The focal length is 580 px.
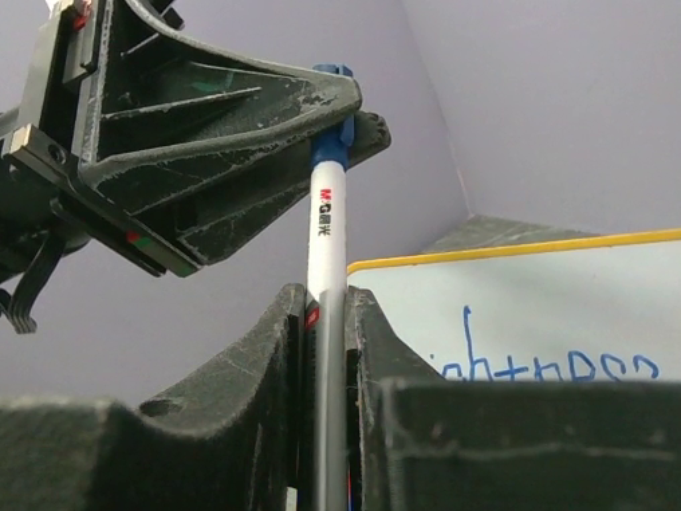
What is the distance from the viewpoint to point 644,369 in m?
0.31

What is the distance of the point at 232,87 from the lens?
18.9 centimetres

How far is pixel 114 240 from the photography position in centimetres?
19.3

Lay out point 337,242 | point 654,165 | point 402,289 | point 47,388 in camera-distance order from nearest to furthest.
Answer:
1. point 337,242
2. point 402,289
3. point 654,165
4. point 47,388

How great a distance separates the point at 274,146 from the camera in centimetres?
17.0

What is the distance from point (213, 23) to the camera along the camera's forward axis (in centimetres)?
78.8

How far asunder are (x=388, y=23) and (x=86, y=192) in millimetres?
843

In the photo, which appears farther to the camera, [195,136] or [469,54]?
[469,54]

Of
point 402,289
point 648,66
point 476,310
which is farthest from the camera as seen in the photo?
point 648,66

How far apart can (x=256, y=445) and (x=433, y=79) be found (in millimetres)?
952

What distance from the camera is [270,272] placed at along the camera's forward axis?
0.89 metres

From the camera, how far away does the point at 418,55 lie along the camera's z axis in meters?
0.96

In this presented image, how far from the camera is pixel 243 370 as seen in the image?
0.09 m

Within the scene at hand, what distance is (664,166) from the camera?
2.242 feet

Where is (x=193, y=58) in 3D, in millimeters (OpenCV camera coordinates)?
(-51, -68, 199)

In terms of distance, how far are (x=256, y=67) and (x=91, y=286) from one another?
660 millimetres

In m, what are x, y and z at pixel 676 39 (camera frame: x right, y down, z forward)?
(0.353, -0.227, 0.589)

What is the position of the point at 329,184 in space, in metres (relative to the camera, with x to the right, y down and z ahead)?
(-0.003, -0.020, 0.164)

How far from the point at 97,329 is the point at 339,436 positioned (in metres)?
0.74

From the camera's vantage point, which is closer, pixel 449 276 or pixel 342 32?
pixel 449 276

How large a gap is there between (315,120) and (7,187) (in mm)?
119

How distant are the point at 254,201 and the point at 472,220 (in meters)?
0.88
